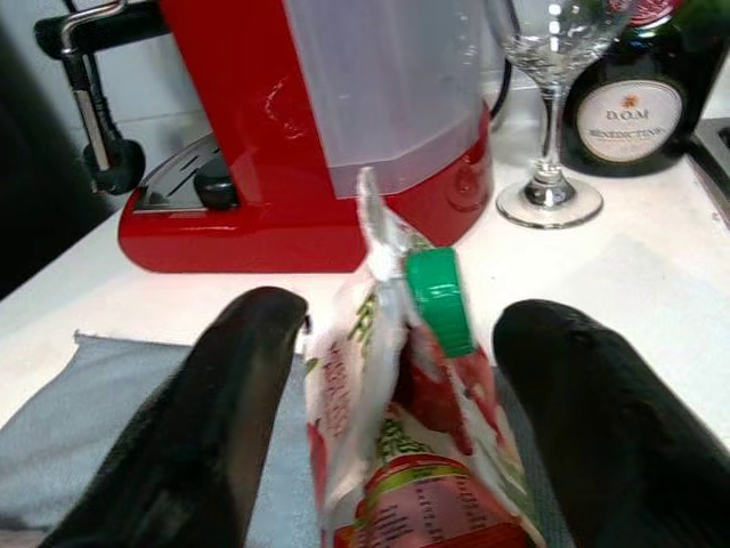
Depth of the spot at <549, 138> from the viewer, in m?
Roughly 0.284 metres from the viewpoint.
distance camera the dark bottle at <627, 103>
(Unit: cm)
27.5 centimetres or so.
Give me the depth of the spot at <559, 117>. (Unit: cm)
The spot at <559, 117> sits about 26.9 centimetres away.
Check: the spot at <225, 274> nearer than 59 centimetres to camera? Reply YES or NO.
YES
